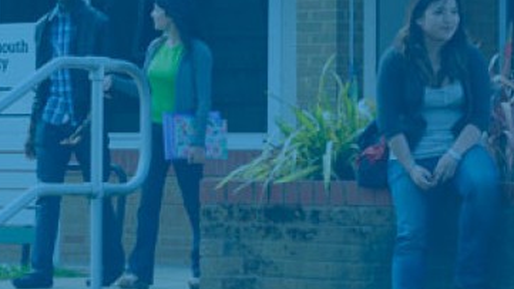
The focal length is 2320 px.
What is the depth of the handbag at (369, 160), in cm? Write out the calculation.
Edge pixels: (373, 121), (373, 190)
Actual size: about 30.9 cm
Size in the image = 190 - 121 = 69 px
Distance = focal length * actual size / size in the image = 2320 * 30.9 / 69 = 1039.0 cm
